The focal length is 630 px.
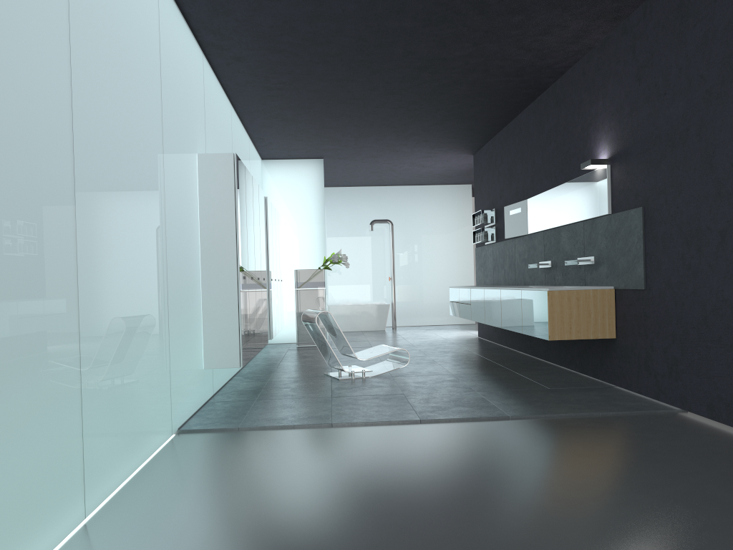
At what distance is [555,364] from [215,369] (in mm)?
4566

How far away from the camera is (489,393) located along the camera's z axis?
6666mm

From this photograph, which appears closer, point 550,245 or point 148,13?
point 148,13

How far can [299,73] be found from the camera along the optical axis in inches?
306

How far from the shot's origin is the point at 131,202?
4287 mm

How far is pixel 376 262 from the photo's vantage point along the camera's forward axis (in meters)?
17.0

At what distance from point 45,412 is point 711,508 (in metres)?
3.32

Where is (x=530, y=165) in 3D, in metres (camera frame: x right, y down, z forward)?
(2.46, -1.85, 9.52)

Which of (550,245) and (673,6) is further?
(550,245)

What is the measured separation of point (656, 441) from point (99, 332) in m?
3.87

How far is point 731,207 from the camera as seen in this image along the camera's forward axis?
15.8 feet

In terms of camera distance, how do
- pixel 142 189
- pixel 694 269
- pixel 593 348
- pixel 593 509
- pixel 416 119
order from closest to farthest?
pixel 593 509
pixel 142 189
pixel 694 269
pixel 593 348
pixel 416 119

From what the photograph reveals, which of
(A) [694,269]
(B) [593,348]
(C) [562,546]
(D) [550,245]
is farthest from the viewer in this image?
(D) [550,245]

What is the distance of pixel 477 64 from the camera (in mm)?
7648

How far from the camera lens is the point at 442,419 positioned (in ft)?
18.1

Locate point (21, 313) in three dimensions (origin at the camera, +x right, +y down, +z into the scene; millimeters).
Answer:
(-1480, 105, 2724)

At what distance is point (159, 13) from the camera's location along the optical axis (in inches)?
204

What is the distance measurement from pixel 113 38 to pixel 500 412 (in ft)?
13.9

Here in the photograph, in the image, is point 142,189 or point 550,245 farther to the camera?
point 550,245

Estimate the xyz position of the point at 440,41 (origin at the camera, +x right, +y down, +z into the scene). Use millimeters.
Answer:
(801, -2677, 6863)

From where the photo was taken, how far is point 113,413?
382 centimetres

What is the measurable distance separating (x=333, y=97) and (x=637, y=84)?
4.13 m

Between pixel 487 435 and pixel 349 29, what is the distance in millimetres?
4227
